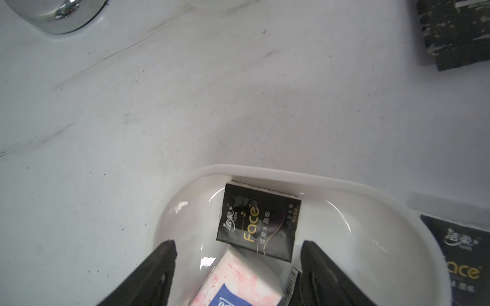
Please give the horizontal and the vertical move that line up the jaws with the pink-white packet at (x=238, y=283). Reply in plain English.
Needs 0.1 cm to the left and 5.4 cm down to point at the pink-white packet at (x=238, y=283).

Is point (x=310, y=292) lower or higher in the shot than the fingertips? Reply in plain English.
In the shot, point (x=310, y=292) appears lower than the fingertips.

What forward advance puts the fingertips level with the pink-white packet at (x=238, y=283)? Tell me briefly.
Around 1.3 cm to go.

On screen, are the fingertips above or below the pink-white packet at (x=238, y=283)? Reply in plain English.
The fingertips appear above the pink-white packet at (x=238, y=283) in the image.

